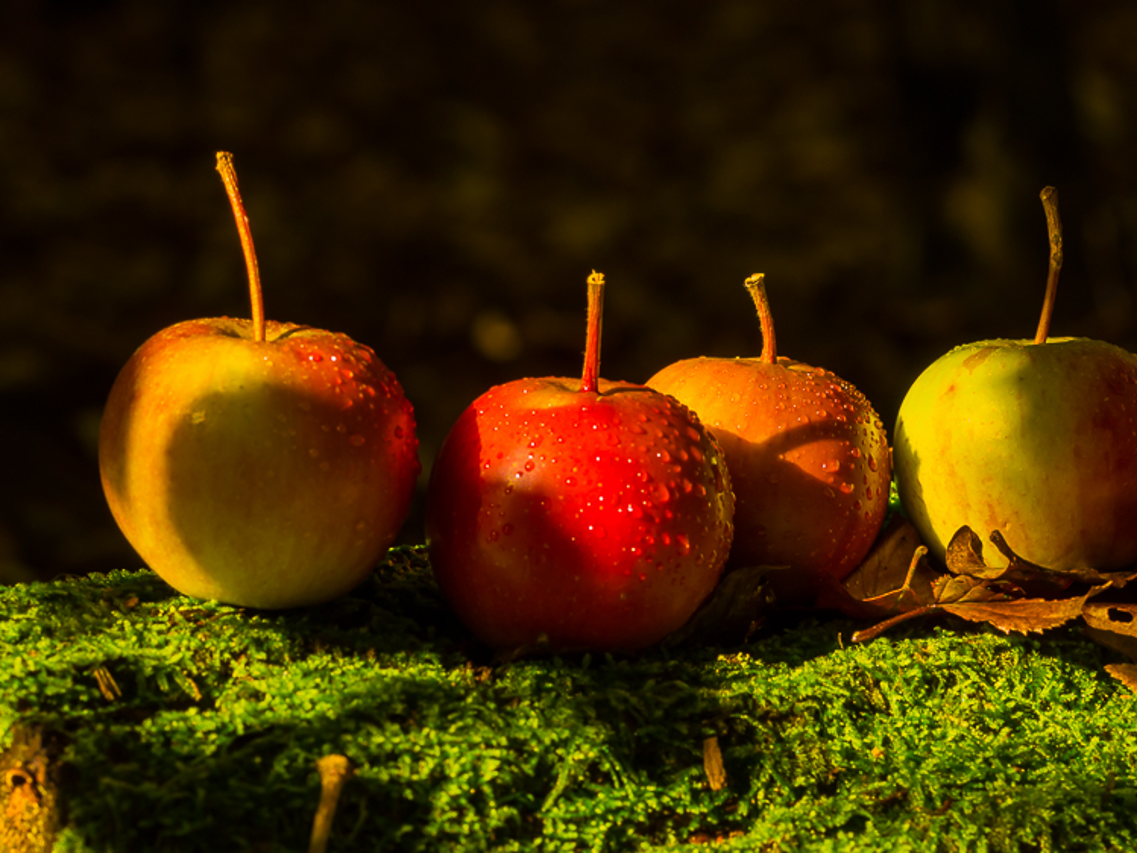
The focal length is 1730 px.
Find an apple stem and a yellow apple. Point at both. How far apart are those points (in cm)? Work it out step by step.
Apple stem: at (246, 240), depth ≈ 19.0 cm
Yellow apple: at (1042, 446), depth ≈ 20.7 cm
Difference across the image ≈ 9.3 cm
Depth difference = 20.7 - 19.0 = 1.7 cm
Distance = sqrt(difference across the image^2 + depth difference^2) = sqrt(9.3^2 + 1.7^2) = 9.5 cm
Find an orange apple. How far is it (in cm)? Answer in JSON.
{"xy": [791, 454], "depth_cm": 20.2}
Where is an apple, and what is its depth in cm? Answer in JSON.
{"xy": [255, 453], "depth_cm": 17.7}
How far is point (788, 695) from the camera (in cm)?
17.9
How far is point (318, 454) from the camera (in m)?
0.178
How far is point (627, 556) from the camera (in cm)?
18.2
